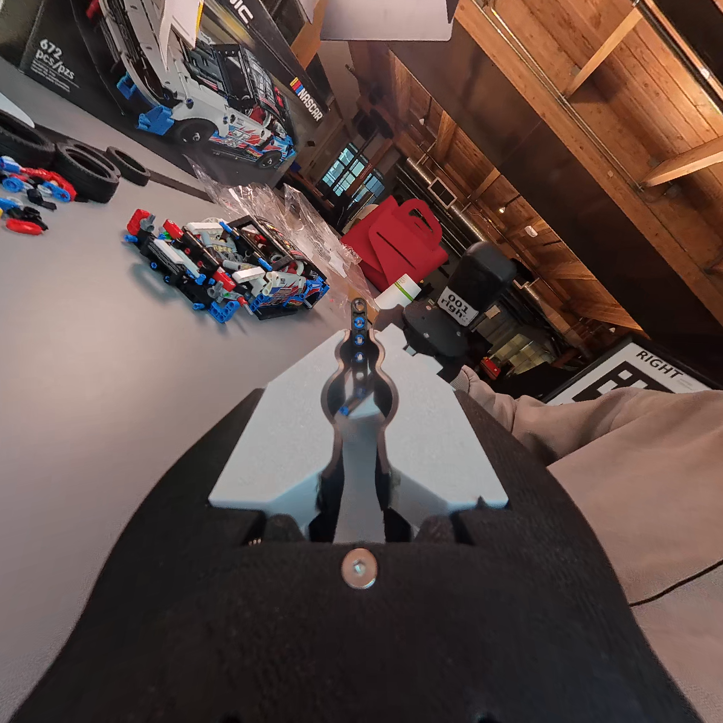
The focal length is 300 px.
The surface at <615, 133> sits 3.17 m from the camera.
The surface at <415, 223> sits 1.04 m from the camera.
The surface at <545, 177> sits 3.51 m from the camera.
The surface at <37, 375> sits 0.14 m from the camera.
The surface at <187, 56> sits 0.42 m from the camera.
The surface at <484, 17> sits 3.05 m from the camera.
The surface at <615, 133> and the surface at <187, 56> are 4.44 m apart.
